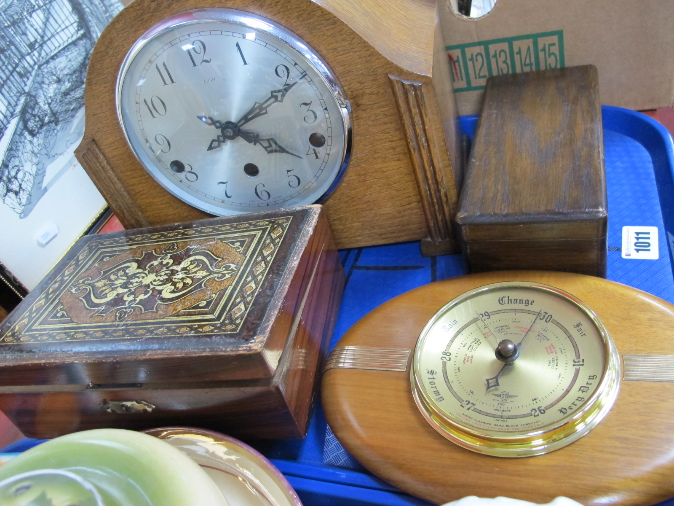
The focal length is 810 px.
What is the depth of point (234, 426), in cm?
47.8
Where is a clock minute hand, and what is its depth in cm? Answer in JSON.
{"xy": [267, 103], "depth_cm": 51.8}
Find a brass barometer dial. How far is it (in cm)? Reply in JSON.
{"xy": [514, 370], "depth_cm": 44.0}
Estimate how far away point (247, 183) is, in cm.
55.8
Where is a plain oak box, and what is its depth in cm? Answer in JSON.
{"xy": [537, 177], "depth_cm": 50.5}
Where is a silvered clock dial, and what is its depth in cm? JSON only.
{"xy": [234, 112], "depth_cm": 52.5}
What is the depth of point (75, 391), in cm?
47.6
